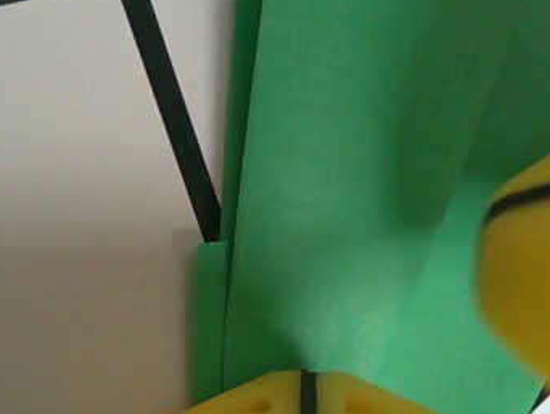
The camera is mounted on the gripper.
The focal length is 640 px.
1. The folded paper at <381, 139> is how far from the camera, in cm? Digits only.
9.6
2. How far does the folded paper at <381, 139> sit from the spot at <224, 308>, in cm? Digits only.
3.4
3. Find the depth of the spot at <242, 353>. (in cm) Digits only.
9.1
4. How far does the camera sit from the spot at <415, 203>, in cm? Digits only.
10.1
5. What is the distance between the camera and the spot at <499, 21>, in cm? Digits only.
10.7
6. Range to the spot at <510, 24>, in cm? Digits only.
10.9
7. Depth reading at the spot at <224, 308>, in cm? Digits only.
9.1
